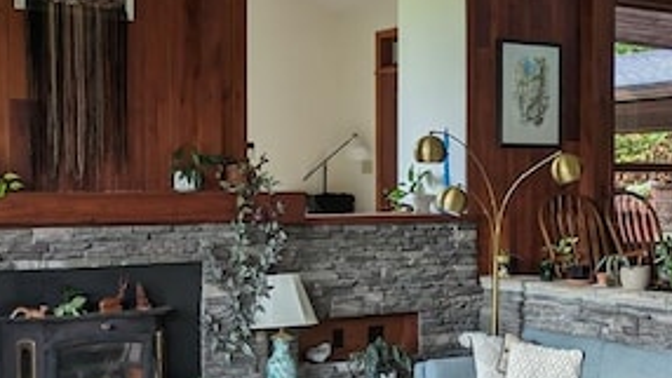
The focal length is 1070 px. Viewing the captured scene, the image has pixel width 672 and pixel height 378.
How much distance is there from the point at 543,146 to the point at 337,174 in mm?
3095

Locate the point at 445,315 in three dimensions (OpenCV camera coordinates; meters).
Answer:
(0.72, 0.84, 7.07)

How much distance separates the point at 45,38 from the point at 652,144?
15.7 feet

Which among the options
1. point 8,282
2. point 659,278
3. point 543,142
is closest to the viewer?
point 8,282

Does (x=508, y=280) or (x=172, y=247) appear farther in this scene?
(x=508, y=280)

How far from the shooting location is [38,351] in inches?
209

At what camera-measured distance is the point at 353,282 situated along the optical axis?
264 inches

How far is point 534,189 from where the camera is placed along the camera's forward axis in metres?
7.54

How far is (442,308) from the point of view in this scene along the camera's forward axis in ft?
23.2

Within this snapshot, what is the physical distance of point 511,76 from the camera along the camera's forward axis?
24.3 feet

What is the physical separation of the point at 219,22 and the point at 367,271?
5.89 ft

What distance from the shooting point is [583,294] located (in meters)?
6.37

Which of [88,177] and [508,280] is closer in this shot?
[88,177]

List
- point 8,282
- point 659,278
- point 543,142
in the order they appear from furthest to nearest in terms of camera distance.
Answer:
1. point 543,142
2. point 659,278
3. point 8,282

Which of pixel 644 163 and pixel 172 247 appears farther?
pixel 644 163

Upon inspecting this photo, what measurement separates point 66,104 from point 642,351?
332 cm

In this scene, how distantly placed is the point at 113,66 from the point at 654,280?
11.3ft

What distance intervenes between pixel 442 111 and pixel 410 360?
1.75 metres

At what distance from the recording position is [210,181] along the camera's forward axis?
6.08 meters

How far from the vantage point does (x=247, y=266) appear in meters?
6.05

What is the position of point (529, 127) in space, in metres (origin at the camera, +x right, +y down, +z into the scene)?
(1.36, -0.43, 7.51)

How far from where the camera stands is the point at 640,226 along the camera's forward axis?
7503mm

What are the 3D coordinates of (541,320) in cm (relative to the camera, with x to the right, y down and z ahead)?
(130, 83, 673)
